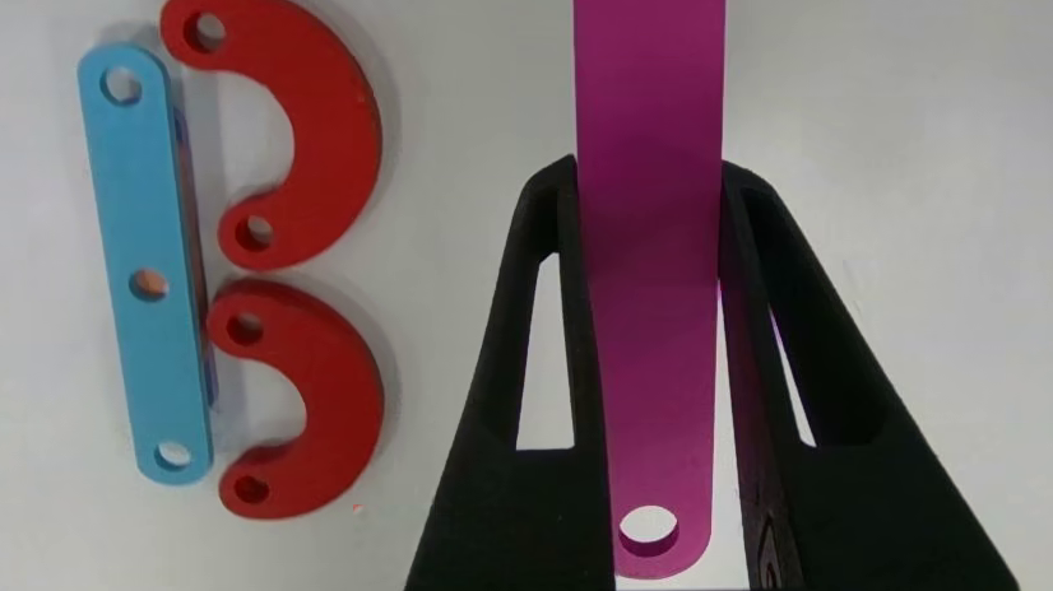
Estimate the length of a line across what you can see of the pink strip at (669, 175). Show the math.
Actual span ≈ 2.0 cm
Opposite edges: (578, 175), (720, 175)
Apparent span = 720 - 578 = 142 px
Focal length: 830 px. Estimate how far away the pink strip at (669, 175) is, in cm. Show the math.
Depth = focal length · actual span / apparent span = 830 · 2.0 / 142 = 11.7 cm
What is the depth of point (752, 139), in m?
0.21
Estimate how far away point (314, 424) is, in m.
0.23
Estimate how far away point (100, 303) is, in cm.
22.1
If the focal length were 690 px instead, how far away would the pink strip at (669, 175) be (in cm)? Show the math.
Depth = focal length · actual span / apparent span = 690 · 2.0 / 142 = 9.7 cm
